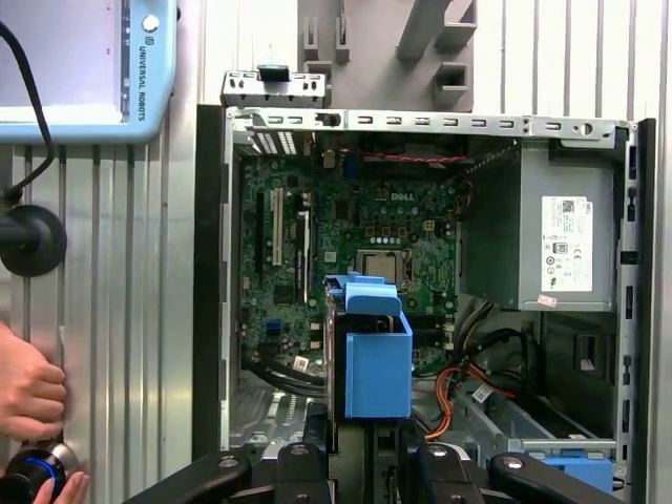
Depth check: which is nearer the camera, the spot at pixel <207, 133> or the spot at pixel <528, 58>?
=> The spot at pixel <207, 133>.
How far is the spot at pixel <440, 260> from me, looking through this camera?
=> 47.8 centimetres.
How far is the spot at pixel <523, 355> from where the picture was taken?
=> 48.8 centimetres.
